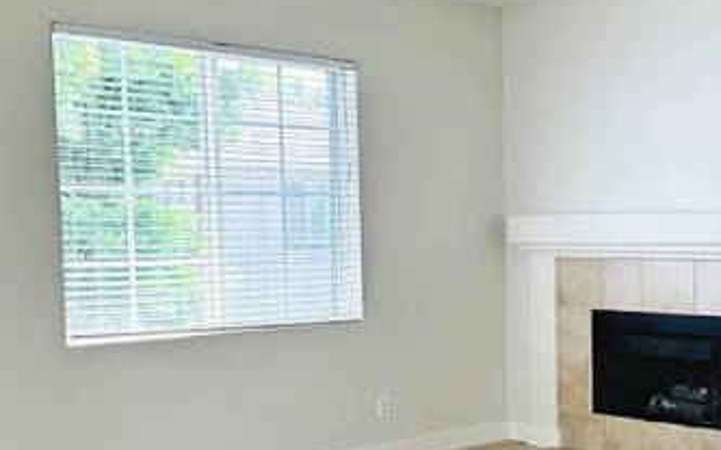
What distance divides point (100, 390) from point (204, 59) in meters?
1.63

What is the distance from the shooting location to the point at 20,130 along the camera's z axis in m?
4.95

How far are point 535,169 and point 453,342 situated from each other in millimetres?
1155

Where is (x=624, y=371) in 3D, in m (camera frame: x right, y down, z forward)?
(1.50, 0.83, 6.17)

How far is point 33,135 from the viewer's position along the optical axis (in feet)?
16.3

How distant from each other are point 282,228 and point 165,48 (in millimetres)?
1059

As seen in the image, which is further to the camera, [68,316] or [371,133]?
[371,133]

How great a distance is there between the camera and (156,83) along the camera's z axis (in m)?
5.32

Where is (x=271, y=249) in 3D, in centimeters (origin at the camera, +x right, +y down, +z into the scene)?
(-44, 13, 573)

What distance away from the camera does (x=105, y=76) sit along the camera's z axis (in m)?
5.17

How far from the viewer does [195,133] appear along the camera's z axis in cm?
543

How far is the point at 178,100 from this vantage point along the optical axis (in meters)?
5.38

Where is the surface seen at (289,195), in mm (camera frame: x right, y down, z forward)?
(-355, -145, 5786)

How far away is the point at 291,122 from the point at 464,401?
2.00 metres

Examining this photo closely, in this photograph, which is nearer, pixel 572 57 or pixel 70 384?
pixel 70 384

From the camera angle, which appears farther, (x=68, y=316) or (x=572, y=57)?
(x=572, y=57)

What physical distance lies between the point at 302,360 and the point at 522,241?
160cm

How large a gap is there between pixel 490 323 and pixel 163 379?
2.21 meters

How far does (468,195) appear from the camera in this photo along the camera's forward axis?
663cm

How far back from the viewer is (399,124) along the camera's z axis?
248 inches

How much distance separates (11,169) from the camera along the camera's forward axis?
4927 millimetres
